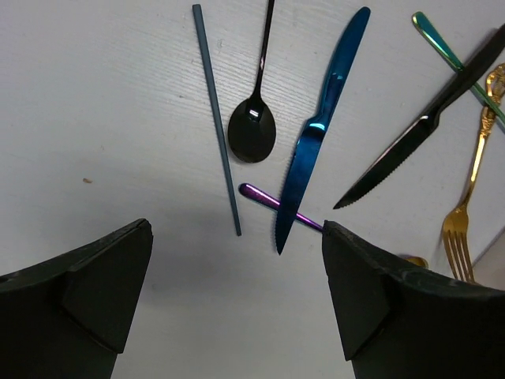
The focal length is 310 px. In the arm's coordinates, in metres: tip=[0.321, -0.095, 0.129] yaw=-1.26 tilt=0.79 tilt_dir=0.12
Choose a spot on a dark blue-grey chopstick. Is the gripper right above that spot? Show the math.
Dark blue-grey chopstick: at (218, 126)
Where the gripper would land: (216, 197)
Gap right in the picture ≈ 0.002 m
Gap up in the picture ≈ 0.058 m
Picture right, in the arm's axes = (cos(yaw), sin(yaw)) = (cos(-1.26), sin(-1.26)) = (0.306, -0.952)
Picture up, in the arm's axes = (-sin(yaw), cos(yaw)) = (0.952, 0.306)
Move = gap right × picture right + gap up × picture up = 0.002 × (0.306, -0.952) + 0.058 × (0.952, 0.306) = (0.056, 0.016) m
Target = tip + move = (0.321, -0.095) + (0.056, 0.016) = (0.377, -0.079) m
Distance to move = √(0.056² + 0.016²) = 0.058 m
Lined up (within 0.02 m)? 0.058 ≥ 0.02, so no
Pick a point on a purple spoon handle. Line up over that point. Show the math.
Purple spoon handle: at (248, 189)
Where the gripper would land: (216, 197)
Gap right in the picture ≈ 0.027 m
Gap up in the picture ≈ 0.006 m
Picture right, in the arm's axes = (cos(yaw), sin(yaw)) = (cos(-1.26), sin(-1.26)) = (0.306, -0.952)
Picture up, in the arm's axes = (-sin(yaw), cos(yaw)) = (0.952, 0.306)
Move = gap right × picture right + gap up × picture up = 0.027 × (0.306, -0.952) + 0.006 × (0.952, 0.306) = (0.014, -0.024) m
Target = tip + move = (0.321, -0.095) + (0.014, -0.024) = (0.335, -0.119) m
Distance to move = √(0.014² + (-0.024)²) = 0.028 m
Already lined up (within 0.02 m)? 0.028 ≥ 0.02, so no
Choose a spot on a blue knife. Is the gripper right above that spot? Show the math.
Blue knife: at (316, 125)
Where the gripper would land: (216, 197)
Gap right in the picture ≈ 0.084 m
Gap up in the picture ≈ 0.060 m
Picture right, in the arm's axes = (cos(yaw), sin(yaw)) = (cos(-1.26), sin(-1.26)) = (0.306, -0.952)
Picture up, in the arm's axes = (-sin(yaw), cos(yaw)) = (0.952, 0.306)
Move = gap right × picture right + gap up × picture up = 0.084 × (0.306, -0.952) + 0.060 × (0.952, 0.306) = (0.083, -0.062) m
Target = tip + move = (0.321, -0.095) + (0.083, -0.062) = (0.404, -0.157) m
Distance to move = √(0.083² + (-0.062)²) = 0.104 m
Lined up (within 0.02 m)? 0.104 ≥ 0.02, so no
